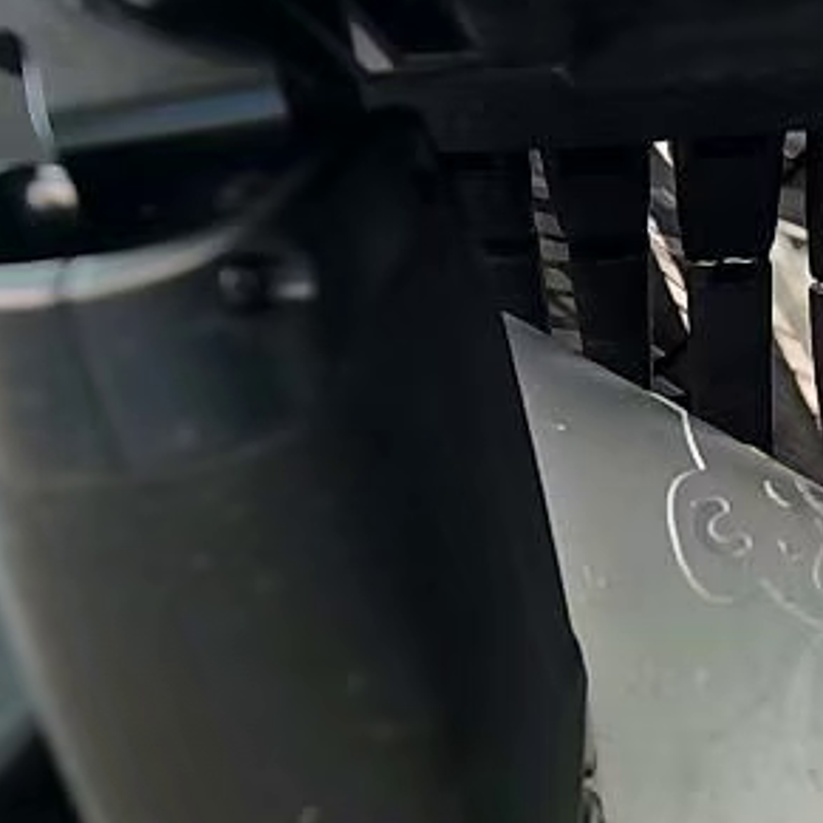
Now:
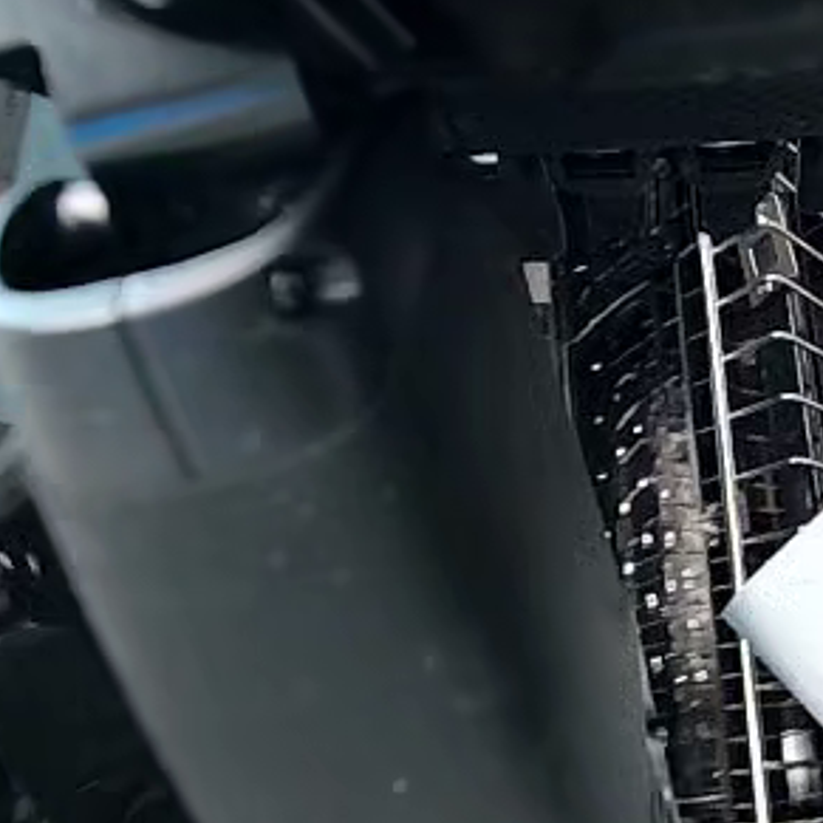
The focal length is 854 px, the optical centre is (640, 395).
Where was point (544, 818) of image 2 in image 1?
on the gripper
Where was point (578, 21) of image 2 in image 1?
on the gripper
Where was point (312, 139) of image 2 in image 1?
on the gripper
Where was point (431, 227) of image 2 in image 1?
on the gripper
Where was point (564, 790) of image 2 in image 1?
on the gripper
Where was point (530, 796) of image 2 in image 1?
on the gripper
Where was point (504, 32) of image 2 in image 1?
on the gripper
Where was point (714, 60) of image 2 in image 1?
on the gripper
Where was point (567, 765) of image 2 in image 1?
on the gripper
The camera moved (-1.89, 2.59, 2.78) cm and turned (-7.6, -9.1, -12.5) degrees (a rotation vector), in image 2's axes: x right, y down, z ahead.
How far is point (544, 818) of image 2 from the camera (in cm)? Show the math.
Same point in image 1: it moves with the camera, so can't triangulate
Estimated depth ≈ 6.4 cm
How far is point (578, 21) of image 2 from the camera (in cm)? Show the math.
Same point in image 1: it moves with the camera, so can't triangulate
Estimated depth ≈ 5.1 cm
